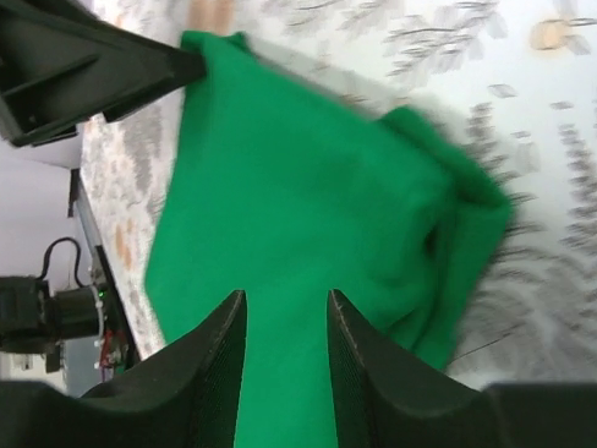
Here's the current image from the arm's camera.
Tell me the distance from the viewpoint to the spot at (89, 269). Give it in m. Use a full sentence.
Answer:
The camera is separated from the spot at (89, 269) by 0.702 m.
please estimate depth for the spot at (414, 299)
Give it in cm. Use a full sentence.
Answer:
The spot at (414, 299) sits 16.0 cm from the camera.
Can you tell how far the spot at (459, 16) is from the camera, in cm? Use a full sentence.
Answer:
Looking through the camera, the spot at (459, 16) is about 15.7 cm away.
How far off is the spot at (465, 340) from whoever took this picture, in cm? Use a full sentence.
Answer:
The distance from the camera to the spot at (465, 340) is 15.8 cm.
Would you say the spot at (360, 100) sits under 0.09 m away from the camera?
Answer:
no
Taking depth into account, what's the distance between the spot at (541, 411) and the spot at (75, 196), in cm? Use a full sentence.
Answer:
Measured in 3D, the distance from the spot at (541, 411) to the spot at (75, 196) is 87.1 cm.
